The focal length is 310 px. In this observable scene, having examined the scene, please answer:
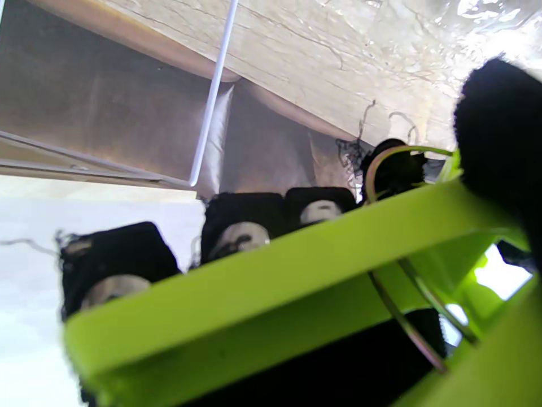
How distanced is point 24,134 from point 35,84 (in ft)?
0.17

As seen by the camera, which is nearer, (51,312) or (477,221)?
(477,221)

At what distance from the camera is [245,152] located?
0.57 m

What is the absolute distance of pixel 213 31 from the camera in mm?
344

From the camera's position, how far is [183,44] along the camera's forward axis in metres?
0.40

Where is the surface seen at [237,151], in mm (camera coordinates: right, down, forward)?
(-57, -93, 555)

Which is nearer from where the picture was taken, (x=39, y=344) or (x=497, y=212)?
(x=497, y=212)

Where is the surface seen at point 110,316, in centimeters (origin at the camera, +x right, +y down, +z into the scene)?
(-3.2, 2.2, 6.4)

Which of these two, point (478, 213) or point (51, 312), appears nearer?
point (478, 213)

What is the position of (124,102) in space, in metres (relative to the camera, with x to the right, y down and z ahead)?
(-0.185, -0.129, 0.408)

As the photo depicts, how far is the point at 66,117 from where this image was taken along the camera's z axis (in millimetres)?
365

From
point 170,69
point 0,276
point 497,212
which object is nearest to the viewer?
point 497,212

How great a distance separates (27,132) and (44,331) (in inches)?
8.70

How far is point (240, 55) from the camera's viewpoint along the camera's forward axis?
0.39 m

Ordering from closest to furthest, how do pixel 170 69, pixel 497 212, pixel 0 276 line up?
pixel 497 212 → pixel 0 276 → pixel 170 69

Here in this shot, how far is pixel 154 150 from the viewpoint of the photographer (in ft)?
1.47

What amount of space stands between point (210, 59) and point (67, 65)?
162 mm

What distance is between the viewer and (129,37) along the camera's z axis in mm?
384

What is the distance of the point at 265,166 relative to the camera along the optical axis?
23.81 inches

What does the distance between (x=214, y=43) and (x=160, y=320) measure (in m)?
0.38

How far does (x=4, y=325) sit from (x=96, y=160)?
200mm

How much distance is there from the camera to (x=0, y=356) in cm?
34.8

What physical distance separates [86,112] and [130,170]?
0.09 m
